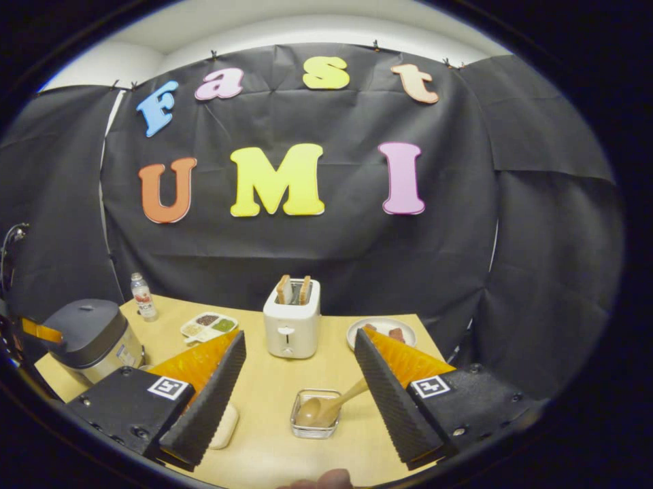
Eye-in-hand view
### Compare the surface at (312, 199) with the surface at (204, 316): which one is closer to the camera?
surface at (204, 316)

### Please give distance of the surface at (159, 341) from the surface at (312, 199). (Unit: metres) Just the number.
0.765

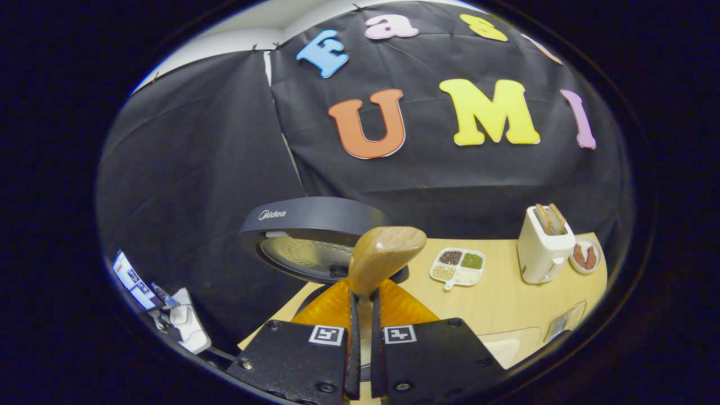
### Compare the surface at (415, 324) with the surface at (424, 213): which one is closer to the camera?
surface at (415, 324)

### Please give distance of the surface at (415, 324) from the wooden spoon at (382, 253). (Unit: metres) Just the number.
0.044

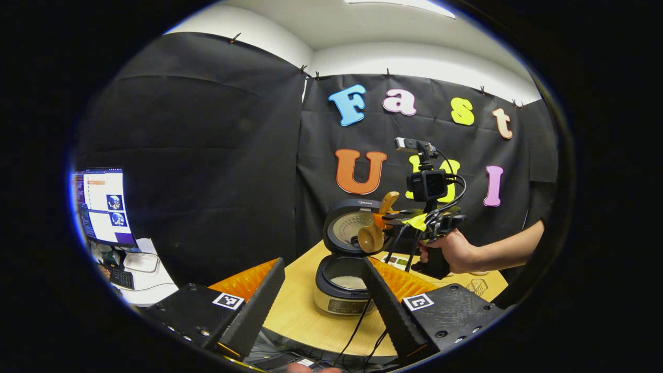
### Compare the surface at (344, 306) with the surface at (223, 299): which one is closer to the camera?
surface at (223, 299)

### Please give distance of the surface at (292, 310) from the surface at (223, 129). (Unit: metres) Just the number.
0.854

